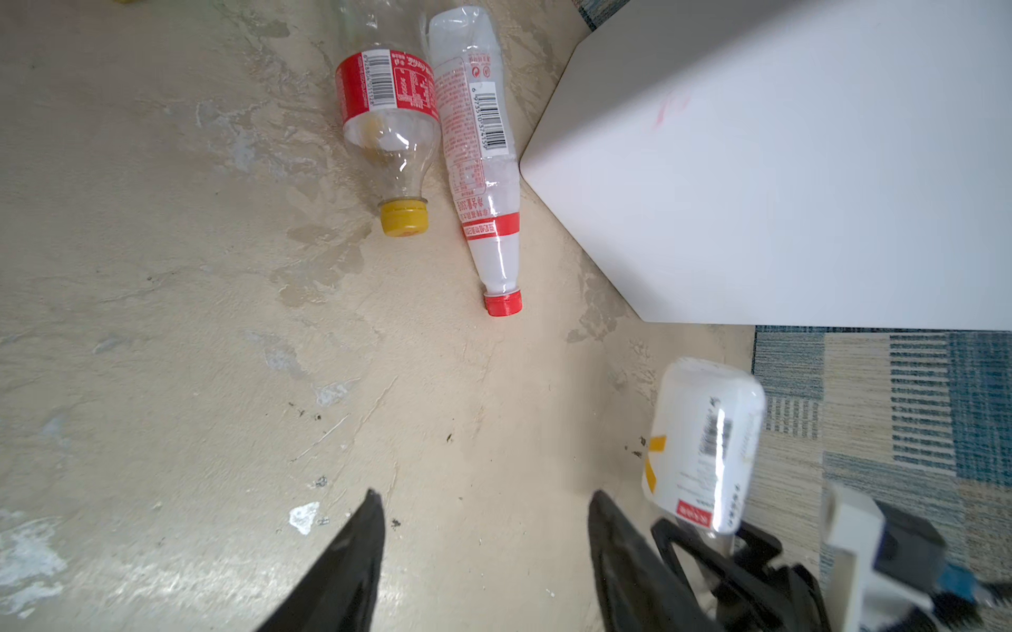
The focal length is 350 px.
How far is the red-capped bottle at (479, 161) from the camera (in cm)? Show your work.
Actual size ≈ 5.1 cm
Endpoints: (446, 166), (516, 156)
Apparent size = √((516 - 446)² + (166 - 156)²) = 71 px
Depth = focal length × actual size / apparent size = 350 × 5.1 / 71 = 25.1 cm
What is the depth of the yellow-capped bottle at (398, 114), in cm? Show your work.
Actual size ≈ 5.6 cm
Endpoints: (342, 122), (437, 109)
Apparent size = √((437 - 342)² + (122 - 109)²) = 96 px
Depth = focal length × actual size / apparent size = 350 × 5.6 / 96 = 20.4 cm
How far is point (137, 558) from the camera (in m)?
0.171
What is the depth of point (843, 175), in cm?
20.7
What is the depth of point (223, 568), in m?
0.190
